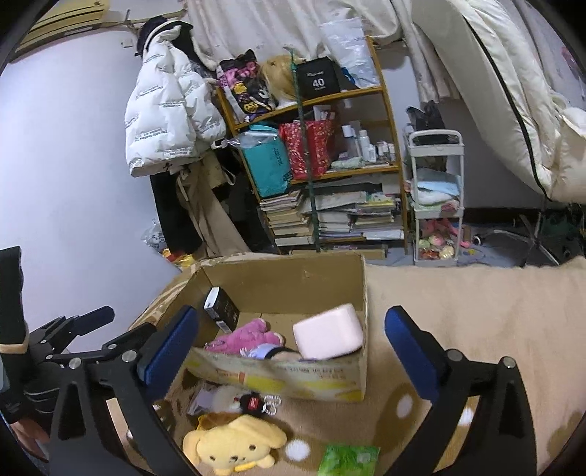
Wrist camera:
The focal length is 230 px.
How far from the camera would you say point [197, 287] is? Give it in cm. 31.8
Now find how far point [197, 287] is from point [185, 119]. Give it in cm. 72.4
Give the depth of point [269, 304] relative to the camera. Give it in cm. 34.3
How far does point [216, 334] lie from the point of view of this shot? Give it in cm. 34.3
